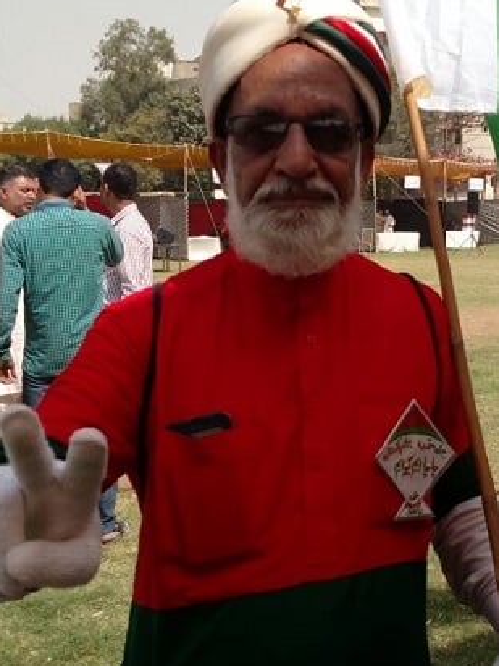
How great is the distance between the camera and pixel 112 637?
4.81 m

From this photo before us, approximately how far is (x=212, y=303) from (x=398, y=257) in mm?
31049

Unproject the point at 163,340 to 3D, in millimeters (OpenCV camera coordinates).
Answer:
(-141, 12, 1737)

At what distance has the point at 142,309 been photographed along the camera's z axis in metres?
1.77

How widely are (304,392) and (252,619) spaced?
0.37 metres

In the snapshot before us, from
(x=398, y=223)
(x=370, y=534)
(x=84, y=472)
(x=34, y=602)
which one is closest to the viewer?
(x=84, y=472)

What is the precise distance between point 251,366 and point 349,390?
170 millimetres

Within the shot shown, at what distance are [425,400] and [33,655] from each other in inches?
134

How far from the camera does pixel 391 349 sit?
1.80 meters

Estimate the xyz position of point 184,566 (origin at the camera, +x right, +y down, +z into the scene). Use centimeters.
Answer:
(-10, 37, 166)

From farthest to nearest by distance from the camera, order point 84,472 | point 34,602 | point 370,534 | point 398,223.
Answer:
point 398,223
point 34,602
point 370,534
point 84,472

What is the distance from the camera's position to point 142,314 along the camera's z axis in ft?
5.79

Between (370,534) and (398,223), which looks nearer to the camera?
(370,534)

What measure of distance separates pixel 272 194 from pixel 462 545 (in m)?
0.75

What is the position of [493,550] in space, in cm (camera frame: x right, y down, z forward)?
(42, 37, 174)

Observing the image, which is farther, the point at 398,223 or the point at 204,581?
the point at 398,223

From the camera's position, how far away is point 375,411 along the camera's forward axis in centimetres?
173

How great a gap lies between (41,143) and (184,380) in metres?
22.0

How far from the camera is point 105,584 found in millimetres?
5509

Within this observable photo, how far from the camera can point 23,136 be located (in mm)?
22132

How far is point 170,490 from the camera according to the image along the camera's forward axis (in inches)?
65.7

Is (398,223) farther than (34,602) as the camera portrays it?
Yes

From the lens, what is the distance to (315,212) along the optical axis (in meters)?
1.75
